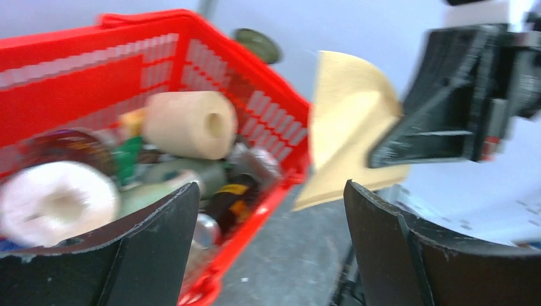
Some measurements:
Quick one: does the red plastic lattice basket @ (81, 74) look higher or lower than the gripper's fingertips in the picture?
higher
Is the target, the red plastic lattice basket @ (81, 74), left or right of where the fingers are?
left
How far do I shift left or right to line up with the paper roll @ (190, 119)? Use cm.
left 12.0 centimetres
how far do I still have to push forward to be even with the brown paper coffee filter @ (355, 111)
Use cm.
6.0 centimetres
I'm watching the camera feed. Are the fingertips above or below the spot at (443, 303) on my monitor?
above
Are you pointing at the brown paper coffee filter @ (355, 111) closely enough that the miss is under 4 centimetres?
no
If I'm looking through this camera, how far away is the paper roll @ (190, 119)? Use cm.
40.0 centimetres
